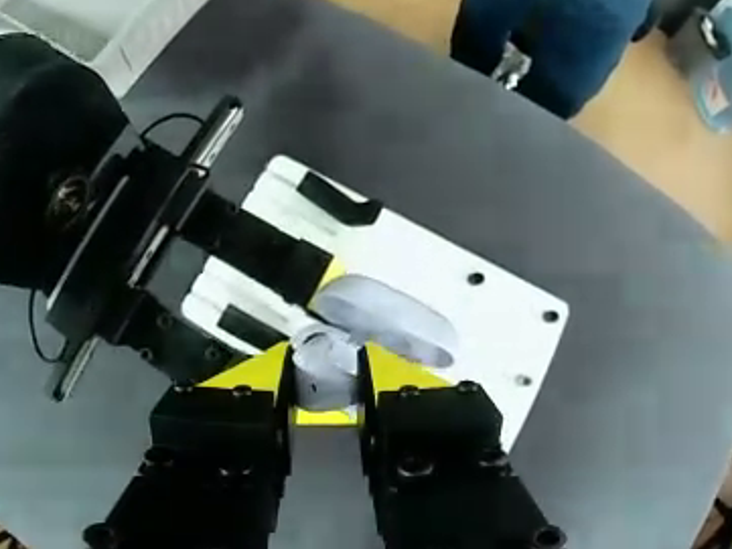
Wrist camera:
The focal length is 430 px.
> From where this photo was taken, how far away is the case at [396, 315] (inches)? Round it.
5 in
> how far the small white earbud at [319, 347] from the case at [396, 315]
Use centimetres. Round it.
3 cm
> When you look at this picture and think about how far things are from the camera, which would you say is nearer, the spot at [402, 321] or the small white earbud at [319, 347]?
the small white earbud at [319, 347]
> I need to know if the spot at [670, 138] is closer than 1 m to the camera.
no
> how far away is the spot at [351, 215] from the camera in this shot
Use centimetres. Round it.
33 cm
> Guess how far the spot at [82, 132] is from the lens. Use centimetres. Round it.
10 cm
